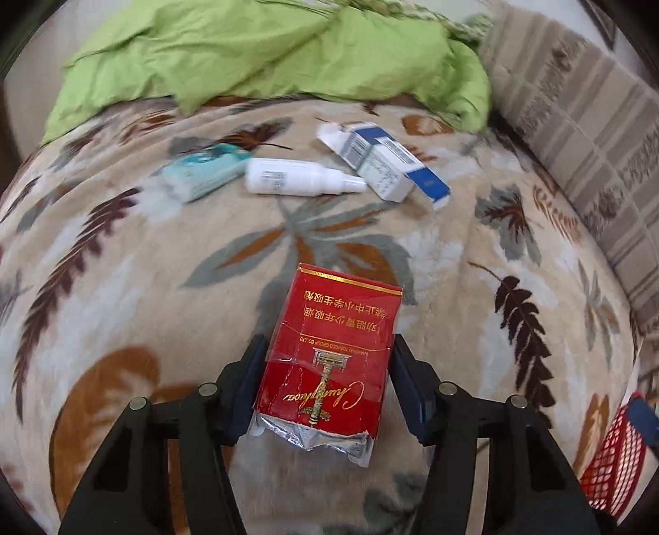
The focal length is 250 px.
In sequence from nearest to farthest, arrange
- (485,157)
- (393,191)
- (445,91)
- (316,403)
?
(316,403), (393,191), (485,157), (445,91)

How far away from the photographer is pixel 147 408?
0.193 ft

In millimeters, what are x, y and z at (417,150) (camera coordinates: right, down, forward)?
(120, -166, 297)

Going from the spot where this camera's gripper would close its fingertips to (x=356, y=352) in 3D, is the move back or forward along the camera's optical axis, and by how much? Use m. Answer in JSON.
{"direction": "back", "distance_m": 0.027}

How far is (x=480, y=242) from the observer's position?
208mm

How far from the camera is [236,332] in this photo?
13.0 centimetres

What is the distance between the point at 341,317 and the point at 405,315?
0.057 m

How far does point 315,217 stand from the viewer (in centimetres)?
19.3

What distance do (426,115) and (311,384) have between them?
54.1cm

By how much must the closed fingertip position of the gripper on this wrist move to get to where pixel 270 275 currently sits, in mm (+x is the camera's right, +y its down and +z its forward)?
(-36, -34, 26)

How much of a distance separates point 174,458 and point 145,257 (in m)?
0.134

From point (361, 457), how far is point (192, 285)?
5.27 inches

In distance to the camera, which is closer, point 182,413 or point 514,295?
point 182,413

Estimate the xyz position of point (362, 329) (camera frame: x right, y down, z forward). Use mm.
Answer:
(15, 25, 110)

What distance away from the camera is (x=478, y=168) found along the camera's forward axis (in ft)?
0.890

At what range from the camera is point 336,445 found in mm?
83

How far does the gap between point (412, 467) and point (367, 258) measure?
5.38 inches

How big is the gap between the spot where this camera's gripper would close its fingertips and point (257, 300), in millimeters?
48

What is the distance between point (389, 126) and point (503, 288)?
0.297 meters

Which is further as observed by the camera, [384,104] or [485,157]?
[384,104]

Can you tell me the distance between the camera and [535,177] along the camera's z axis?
0.368m

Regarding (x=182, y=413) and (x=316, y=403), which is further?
(x=316, y=403)

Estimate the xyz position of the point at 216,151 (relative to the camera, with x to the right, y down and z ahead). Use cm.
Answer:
(-10.4, -11.3, 19.8)

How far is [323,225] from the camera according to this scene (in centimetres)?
18.9

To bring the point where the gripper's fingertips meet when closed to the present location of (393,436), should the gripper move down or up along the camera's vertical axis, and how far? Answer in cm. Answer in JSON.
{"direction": "down", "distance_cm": 4.7}

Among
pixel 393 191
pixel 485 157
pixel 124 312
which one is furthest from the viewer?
pixel 485 157

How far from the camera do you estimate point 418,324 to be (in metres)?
0.148
